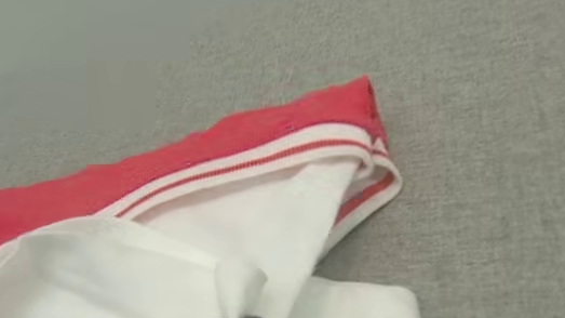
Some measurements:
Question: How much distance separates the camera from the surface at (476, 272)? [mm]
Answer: Close to 143 millimetres.

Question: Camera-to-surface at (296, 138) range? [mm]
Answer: Looks like 158 millimetres.

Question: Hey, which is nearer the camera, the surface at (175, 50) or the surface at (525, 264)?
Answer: That would be the surface at (525, 264).

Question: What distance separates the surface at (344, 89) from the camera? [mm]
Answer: Around 181 millimetres.

